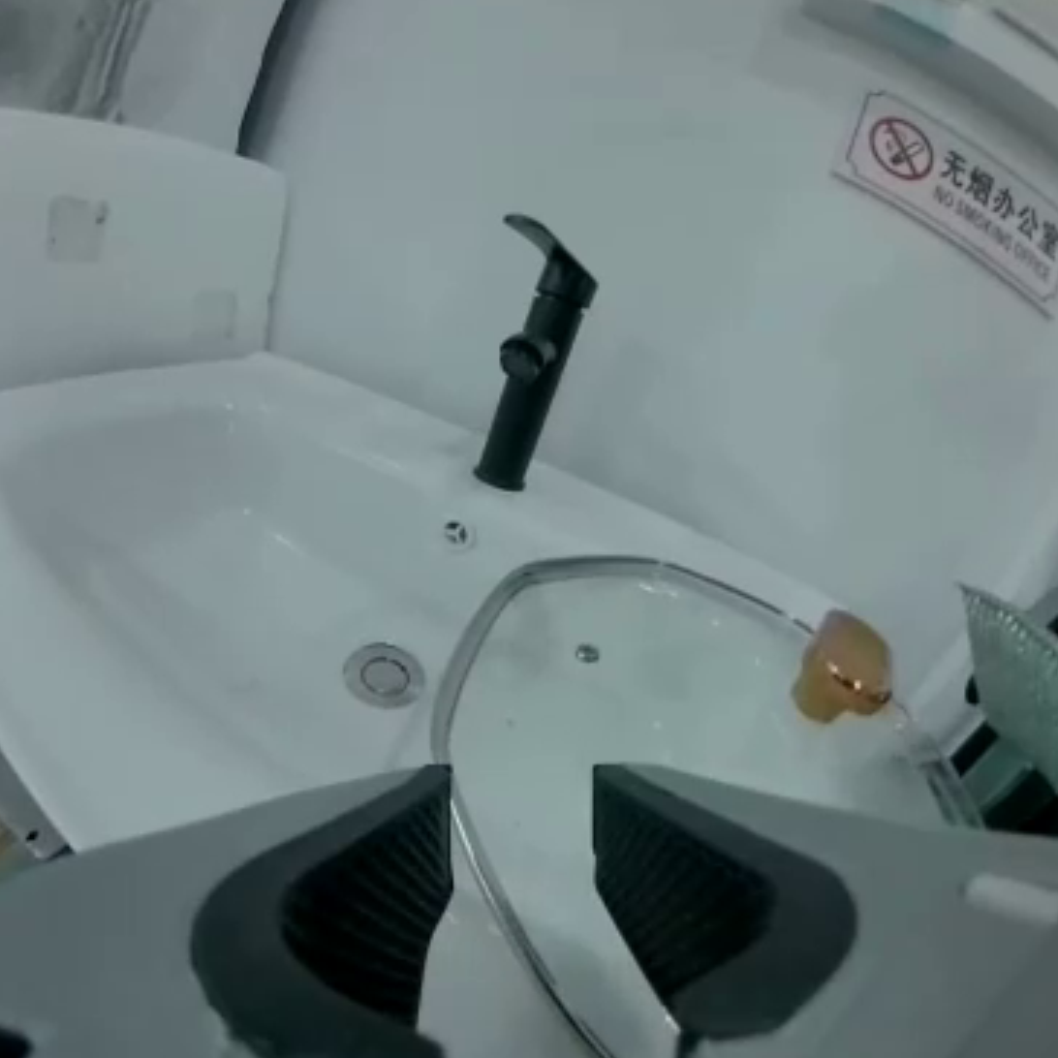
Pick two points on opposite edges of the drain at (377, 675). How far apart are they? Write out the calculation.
Physical span ≈ 6.0 cm
Edge pixels: (344, 675), (422, 675)
Span in pixels = 422 - 344 = 78 px
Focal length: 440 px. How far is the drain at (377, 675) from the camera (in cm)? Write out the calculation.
Distance = focal length · physical span / span in pixels = 440 · 6.0 / 78 = 33.8 cm
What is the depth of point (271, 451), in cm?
37.0
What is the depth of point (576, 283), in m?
0.286
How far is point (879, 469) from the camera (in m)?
0.348
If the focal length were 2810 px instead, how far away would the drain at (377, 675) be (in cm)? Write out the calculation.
Distance = focal length · physical span / span in pixels = 2810 · 6.0 / 78 = 216.2 cm
